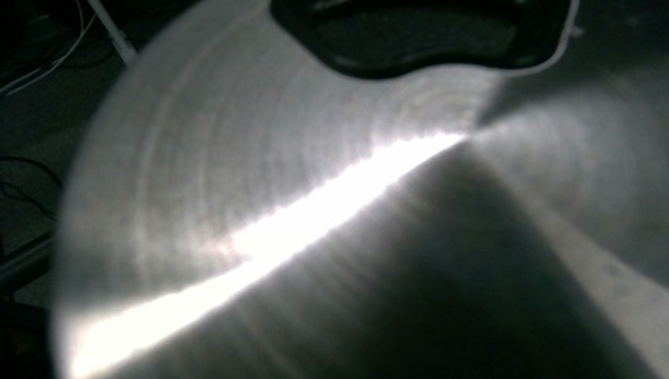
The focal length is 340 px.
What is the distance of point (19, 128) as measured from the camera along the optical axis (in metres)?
1.487

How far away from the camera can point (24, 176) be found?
4.481ft

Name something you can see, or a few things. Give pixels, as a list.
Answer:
- round silver container (261,213)

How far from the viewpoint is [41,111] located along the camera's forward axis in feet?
5.027

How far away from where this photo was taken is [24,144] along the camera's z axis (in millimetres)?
1446
